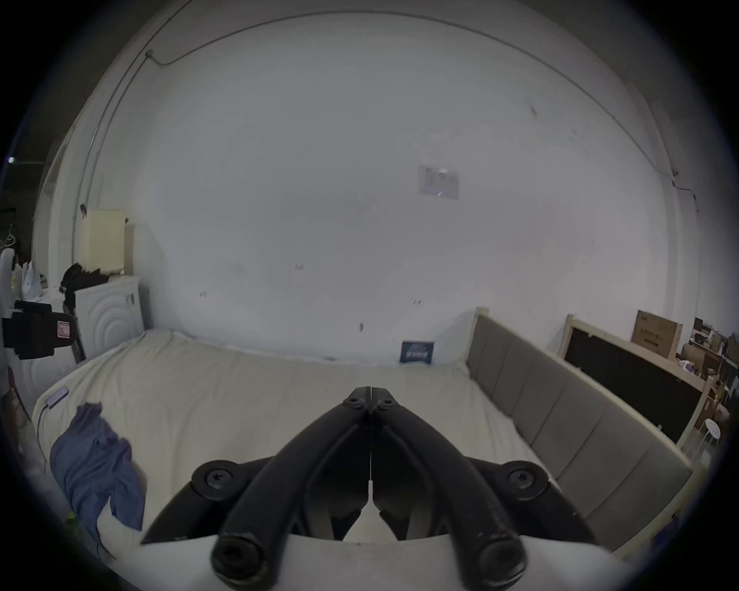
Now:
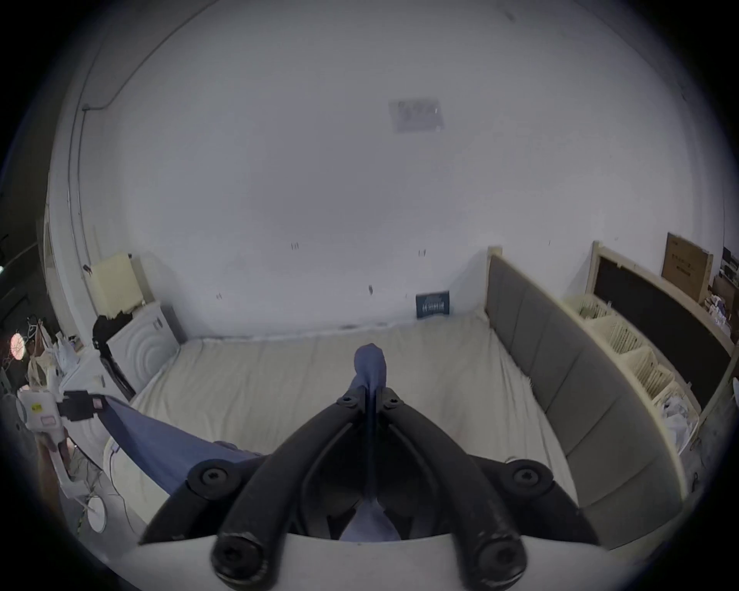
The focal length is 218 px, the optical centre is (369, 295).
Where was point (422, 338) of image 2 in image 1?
[405, 378]
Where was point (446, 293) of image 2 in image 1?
[431, 344]
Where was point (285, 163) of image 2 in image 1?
[314, 185]
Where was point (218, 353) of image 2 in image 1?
[187, 350]
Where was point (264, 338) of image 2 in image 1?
[240, 349]
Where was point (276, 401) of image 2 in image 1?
[249, 412]
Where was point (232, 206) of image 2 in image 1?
[250, 208]
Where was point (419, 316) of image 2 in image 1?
[402, 361]
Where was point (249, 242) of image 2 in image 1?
[254, 248]
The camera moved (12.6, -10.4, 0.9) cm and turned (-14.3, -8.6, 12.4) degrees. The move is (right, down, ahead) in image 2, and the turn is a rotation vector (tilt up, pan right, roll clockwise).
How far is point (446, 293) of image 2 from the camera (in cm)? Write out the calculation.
Same point in image 1: (431, 344)
Lens distortion: small
Corrected for the turn = (431, 344) rotated by (14.3, 8.6, -12.4) degrees = (470, 272)
Shift in x = 470 - 446 = 24 px
Pixels from centre = 470 - 369 = 101 px
Depth = (focal length * move right - pixels from centre * move ahead) / shift = (218 * 12.6 - 101 * 0.9) / 24 = (2746.8 - 90.9) / 24 = 2655.9 / 24 = 110.7 cm
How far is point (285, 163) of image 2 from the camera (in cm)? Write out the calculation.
Same point in image 1: (314, 185)
Lens distortion: too large to triangulate
Depth by eye: about 86.4 cm
